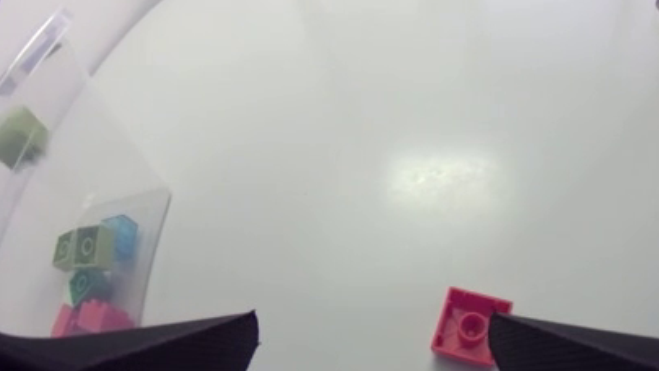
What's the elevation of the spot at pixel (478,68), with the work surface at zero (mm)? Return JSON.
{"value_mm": 0}
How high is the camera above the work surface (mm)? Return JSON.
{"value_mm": 192}
